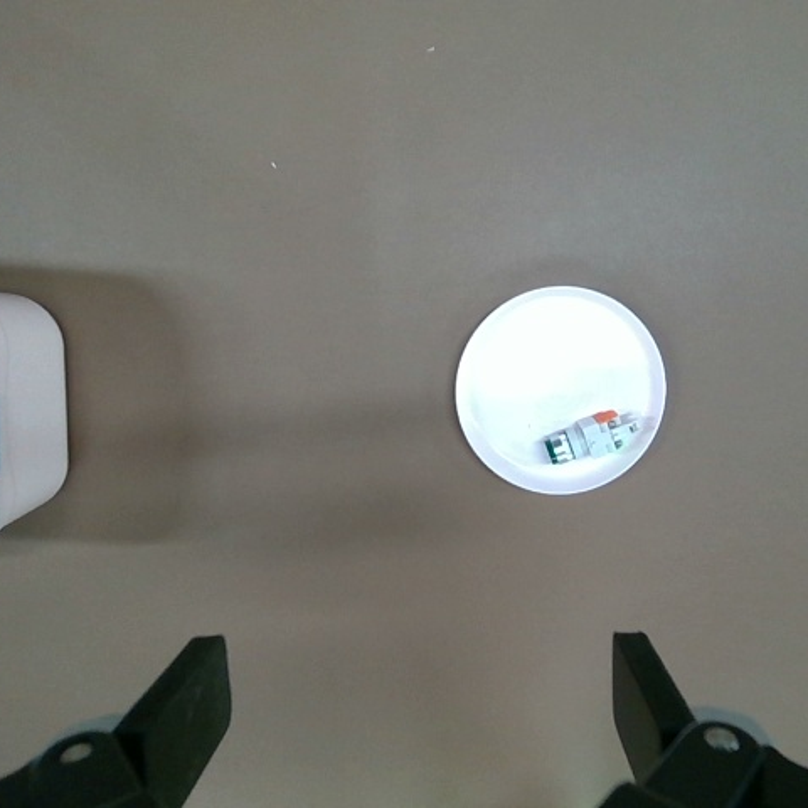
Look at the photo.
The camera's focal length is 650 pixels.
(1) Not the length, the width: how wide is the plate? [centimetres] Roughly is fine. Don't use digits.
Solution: nineteen centimetres
